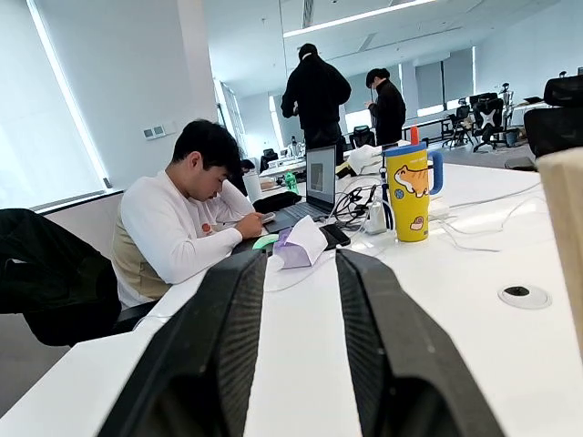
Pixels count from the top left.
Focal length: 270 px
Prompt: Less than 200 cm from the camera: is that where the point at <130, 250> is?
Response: yes

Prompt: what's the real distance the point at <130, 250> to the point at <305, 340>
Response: 72.5 cm

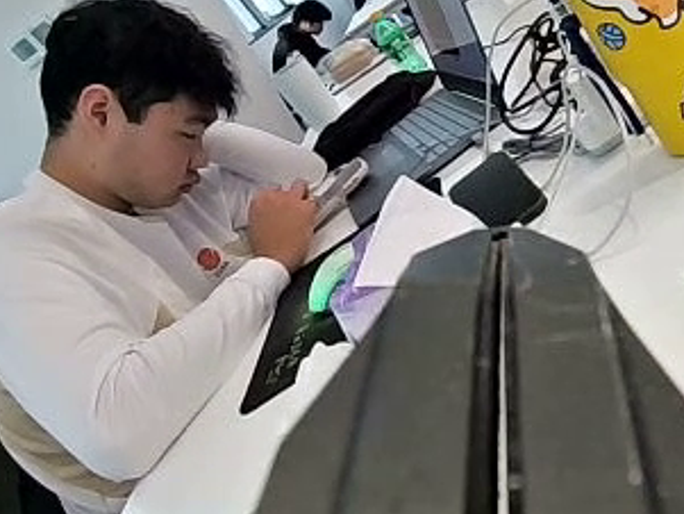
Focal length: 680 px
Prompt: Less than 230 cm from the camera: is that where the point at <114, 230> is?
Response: yes

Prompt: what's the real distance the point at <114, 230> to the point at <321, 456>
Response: 95.1 cm

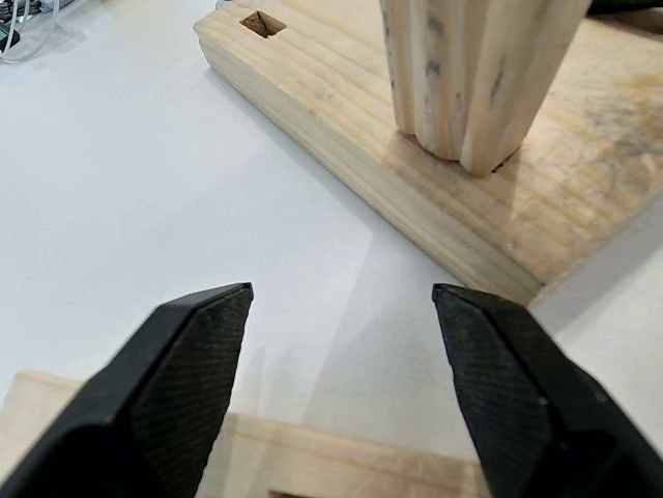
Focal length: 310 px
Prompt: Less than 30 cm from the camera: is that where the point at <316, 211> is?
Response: yes

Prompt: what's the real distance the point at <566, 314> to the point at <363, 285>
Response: 7.3 cm

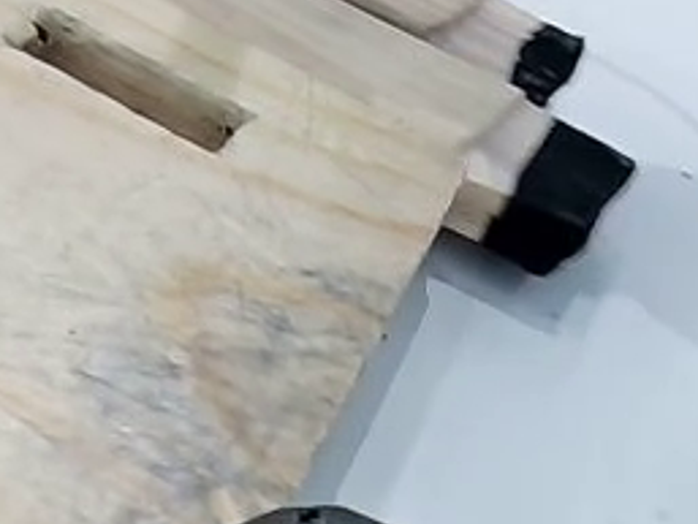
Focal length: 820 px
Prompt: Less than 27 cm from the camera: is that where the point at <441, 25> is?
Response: yes

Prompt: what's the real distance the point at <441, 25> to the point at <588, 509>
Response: 11.2 cm

